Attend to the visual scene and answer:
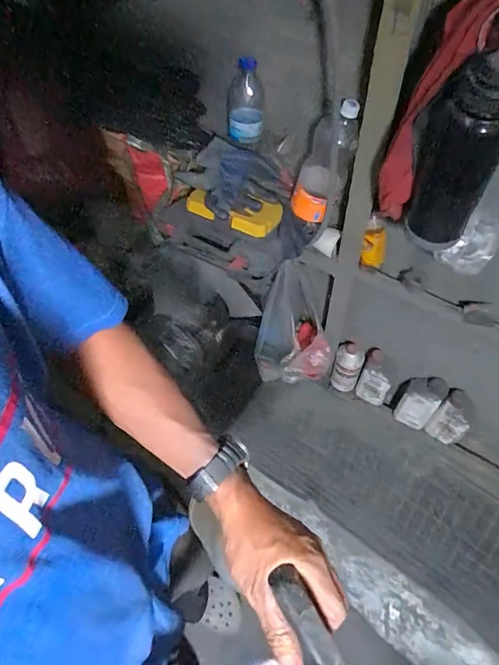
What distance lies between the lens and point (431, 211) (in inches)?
25.40

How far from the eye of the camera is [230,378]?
1.321 meters

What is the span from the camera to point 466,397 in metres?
1.117

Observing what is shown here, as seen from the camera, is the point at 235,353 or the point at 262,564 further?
the point at 235,353

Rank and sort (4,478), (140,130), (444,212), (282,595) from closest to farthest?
(4,478) < (282,595) < (444,212) < (140,130)

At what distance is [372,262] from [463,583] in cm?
86.6

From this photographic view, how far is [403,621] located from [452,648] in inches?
4.54

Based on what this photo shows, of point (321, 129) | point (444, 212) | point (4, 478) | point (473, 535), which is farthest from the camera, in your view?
point (473, 535)

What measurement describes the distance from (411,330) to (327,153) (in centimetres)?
49.8

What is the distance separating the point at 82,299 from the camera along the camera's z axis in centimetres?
32.9

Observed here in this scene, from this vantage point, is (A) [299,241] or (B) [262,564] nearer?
(B) [262,564]

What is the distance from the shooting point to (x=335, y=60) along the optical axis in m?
0.753

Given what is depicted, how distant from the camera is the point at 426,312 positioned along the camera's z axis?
38.16 inches

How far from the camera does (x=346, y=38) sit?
693 mm

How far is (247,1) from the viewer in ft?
2.248

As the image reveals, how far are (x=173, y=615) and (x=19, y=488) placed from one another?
34.3 cm

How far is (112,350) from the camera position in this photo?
400mm

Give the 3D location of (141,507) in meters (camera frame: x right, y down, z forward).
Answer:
(-0.107, 0.172, 0.430)

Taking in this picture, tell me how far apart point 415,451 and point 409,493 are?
0.376 feet

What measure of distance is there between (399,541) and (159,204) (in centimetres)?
107.2

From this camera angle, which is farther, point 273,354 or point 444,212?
point 273,354

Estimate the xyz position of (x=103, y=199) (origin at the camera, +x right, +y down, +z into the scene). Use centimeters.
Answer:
(-36.9, -33.8, 104.4)

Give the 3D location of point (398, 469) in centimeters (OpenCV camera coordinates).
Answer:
(42.9, 39.0, 123.9)
